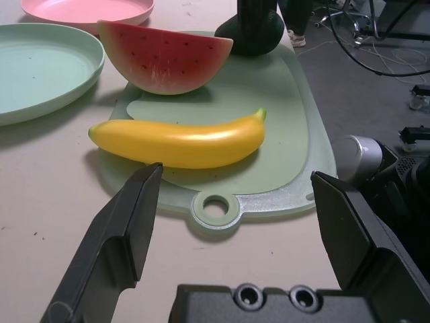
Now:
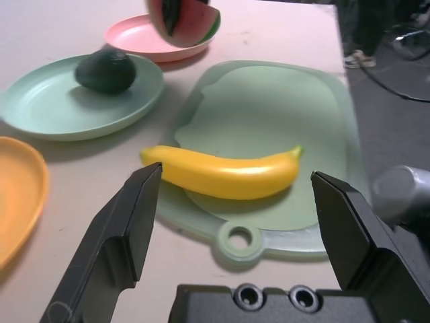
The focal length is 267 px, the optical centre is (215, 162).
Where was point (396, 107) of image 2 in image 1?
[327, 82]
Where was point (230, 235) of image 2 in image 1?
[204, 206]
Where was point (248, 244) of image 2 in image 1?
[225, 212]
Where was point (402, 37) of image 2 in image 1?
[326, 17]
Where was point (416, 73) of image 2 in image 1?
[341, 50]
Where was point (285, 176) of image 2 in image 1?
[253, 140]
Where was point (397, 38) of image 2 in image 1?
[323, 18]
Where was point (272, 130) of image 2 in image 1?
[230, 98]
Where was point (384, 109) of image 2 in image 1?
[317, 84]
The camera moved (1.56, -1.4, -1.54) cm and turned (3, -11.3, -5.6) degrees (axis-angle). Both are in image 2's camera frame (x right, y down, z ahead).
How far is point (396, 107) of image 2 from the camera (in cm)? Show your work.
In image 1: (327, 82)
Lens distortion: small
With the camera's turn undone = (327, 82) rotated by (-3, 11.3, 5.6) degrees = (401, 104)
Disparity in x = 401 - 396 = 5 px, too small to triangulate
Estimated depth ≈ 162.2 cm
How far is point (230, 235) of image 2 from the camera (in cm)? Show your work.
In image 1: (204, 206)
Lens distortion: small
With the camera's turn undone = (204, 206) rotated by (-3, 11.3, 5.6) degrees = (252, 222)
Disparity in x = 252 - 230 = 22 px
Pixels from centre = 252 - 215 = 37 px
Depth = (focal length * move right - pixels from centre * move ahead) / disparity = (267 * 1.56 - 37 * (-1.54)) / 22 = (416.52 - (-56.98)) / 22 = 473.5 / 22 = 21.5 cm
